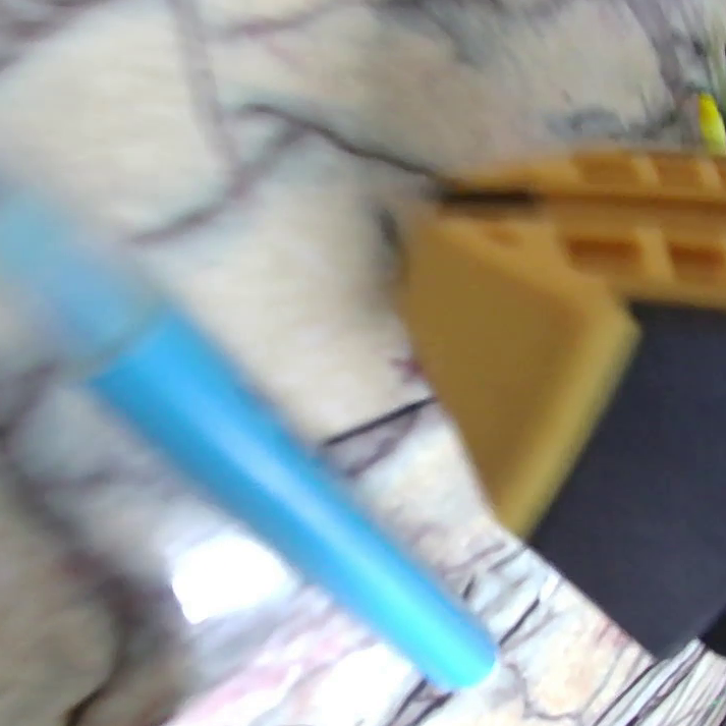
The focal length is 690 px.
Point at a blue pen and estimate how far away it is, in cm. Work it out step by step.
Pixel: (115, 331)
Endpoints: (178, 468), (252, 392)
Span in the image = sqrt((252 - 178)^2 + (468 - 392)^2) = 106 px
Real span ≈ 1.2 cm
Distance from the camera = focal length * real span / span in the image = 690 * 1.2 / 106 = 7.8 cm
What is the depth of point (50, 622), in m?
0.085
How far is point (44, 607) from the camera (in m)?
0.084
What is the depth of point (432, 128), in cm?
10.1
